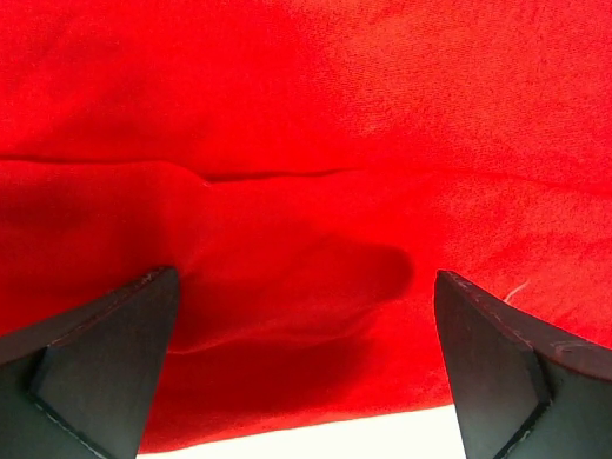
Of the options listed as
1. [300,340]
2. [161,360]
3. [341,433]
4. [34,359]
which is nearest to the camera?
[34,359]

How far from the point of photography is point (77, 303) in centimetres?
13.8

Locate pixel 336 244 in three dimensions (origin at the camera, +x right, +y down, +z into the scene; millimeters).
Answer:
(10, 5, 150)

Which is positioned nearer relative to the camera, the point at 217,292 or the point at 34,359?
the point at 34,359

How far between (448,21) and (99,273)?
0.129 metres

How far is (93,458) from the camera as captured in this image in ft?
0.326

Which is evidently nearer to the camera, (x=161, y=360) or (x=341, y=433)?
(x=161, y=360)

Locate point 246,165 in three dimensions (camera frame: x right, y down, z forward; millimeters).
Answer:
(-17, -18, 134)

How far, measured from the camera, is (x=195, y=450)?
17.9 centimetres

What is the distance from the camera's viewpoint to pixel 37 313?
0.446ft

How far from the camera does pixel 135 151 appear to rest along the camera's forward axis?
0.410 ft

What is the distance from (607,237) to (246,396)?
0.159m

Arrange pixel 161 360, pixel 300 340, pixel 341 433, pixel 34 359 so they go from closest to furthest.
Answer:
1. pixel 34 359
2. pixel 161 360
3. pixel 300 340
4. pixel 341 433

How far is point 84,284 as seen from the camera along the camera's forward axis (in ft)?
0.448

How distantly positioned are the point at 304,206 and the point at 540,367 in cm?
8.1

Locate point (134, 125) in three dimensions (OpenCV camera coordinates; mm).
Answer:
(-44, -27, 120)

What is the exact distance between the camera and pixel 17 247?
12.8cm

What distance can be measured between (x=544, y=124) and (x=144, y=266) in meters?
0.143

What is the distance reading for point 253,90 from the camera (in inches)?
4.91

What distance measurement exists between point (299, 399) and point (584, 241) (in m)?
0.130

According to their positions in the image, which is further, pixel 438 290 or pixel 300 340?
pixel 300 340

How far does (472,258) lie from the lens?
0.166 metres

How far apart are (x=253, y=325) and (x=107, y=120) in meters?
0.076
